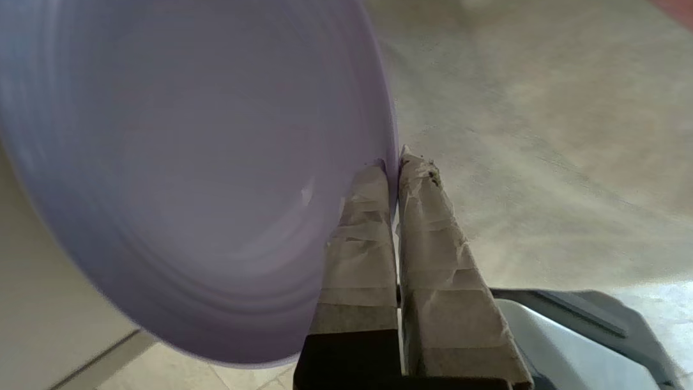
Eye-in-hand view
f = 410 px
* **3D distance between the surface at x=533, y=201 and the surface at x=34, y=162:** 22.3 cm
* **far object the surface at x=533, y=201 vs the surface at x=630, y=343:** The surface at x=630, y=343
* **farther one between the surface at x=402, y=71 and the surface at x=173, y=373:** The surface at x=173, y=373
* **the surface at x=217, y=5 / the surface at x=402, y=71 distance:** 8.5 cm
* **depth reading for the surface at x=34, y=162:** 19.8 cm
* **distance from the surface at x=27, y=250 to the surface at x=630, y=343:** 50.8 cm
* **deeper object, the surface at x=217, y=5 vs the surface at x=27, y=250:** The surface at x=27, y=250
